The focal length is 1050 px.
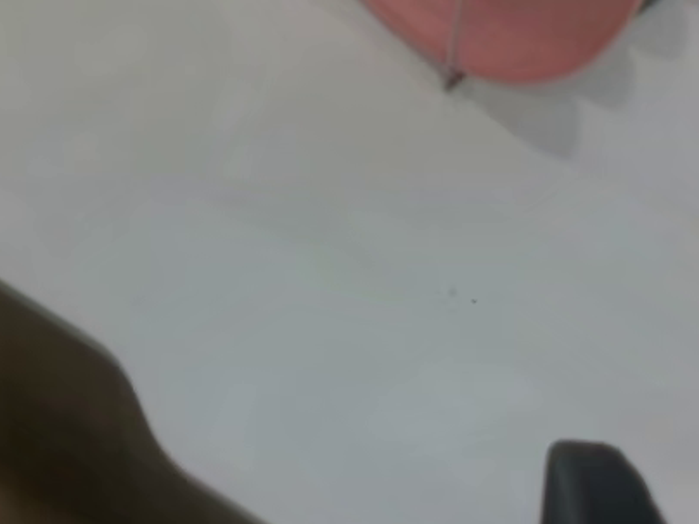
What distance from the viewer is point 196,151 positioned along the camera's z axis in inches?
18.39

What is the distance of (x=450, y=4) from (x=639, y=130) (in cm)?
10.4

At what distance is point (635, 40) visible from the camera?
510 mm

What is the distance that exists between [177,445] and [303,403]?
0.053m

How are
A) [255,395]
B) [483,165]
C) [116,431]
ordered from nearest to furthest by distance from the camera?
1. [255,395]
2. [483,165]
3. [116,431]

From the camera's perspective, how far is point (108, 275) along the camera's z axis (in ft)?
1.447

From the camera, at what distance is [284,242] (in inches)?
17.88

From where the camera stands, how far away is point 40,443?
125.5 cm

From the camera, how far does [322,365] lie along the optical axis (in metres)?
0.434

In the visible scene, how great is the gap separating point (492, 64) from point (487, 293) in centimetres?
10.1

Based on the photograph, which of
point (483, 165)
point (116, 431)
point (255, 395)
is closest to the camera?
point (255, 395)

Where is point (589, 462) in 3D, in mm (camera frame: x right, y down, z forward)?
(26, 22, 119)

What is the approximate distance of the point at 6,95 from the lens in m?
0.470

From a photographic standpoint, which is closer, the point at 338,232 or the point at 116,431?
the point at 338,232

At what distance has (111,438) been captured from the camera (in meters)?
1.261

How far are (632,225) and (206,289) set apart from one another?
188mm

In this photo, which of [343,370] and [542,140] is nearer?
[343,370]

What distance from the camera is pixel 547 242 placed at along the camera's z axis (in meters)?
0.465

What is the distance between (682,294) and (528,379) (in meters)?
0.079

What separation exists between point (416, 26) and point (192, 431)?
212mm

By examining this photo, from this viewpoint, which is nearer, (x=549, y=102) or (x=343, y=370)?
(x=343, y=370)

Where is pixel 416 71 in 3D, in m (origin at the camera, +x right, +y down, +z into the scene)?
(0.031, -0.089, 0.493)

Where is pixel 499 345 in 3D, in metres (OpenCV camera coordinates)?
(0.062, 0.035, 0.445)
